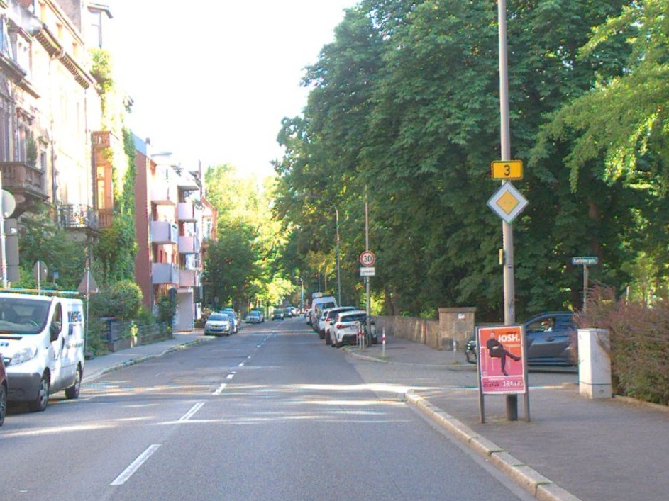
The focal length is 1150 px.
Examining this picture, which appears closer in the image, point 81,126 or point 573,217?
point 573,217

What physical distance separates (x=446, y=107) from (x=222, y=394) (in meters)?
18.2

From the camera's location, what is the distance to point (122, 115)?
217 ft

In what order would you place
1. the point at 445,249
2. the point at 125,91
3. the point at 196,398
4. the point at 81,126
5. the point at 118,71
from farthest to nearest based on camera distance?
the point at 125,91
the point at 118,71
the point at 81,126
the point at 445,249
the point at 196,398

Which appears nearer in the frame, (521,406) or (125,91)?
(521,406)

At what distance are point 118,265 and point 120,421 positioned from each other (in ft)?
145

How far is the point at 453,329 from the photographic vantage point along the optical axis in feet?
129

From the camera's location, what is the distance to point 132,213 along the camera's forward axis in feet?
228

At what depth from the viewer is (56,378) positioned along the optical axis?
2026cm

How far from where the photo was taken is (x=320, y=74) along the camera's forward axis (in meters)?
42.9

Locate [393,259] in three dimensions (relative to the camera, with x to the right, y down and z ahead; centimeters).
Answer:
(327, 51, 6355)

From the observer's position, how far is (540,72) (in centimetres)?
4377

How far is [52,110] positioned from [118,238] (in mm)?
9964

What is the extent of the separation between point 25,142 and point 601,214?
21.9 meters

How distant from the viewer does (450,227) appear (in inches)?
1722

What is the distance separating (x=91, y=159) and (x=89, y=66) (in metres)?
4.38

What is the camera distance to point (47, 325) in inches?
778

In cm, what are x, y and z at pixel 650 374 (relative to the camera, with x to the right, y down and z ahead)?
(447, 167, 1619)

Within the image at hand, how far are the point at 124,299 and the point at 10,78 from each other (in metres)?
13.4

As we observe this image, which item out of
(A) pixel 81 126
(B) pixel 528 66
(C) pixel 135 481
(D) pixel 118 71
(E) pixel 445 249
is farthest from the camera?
(D) pixel 118 71

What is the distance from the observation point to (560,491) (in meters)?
9.62

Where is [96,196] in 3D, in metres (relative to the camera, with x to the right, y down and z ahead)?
(-11.92, -2.57, 57.33)

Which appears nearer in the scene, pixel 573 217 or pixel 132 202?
pixel 573 217
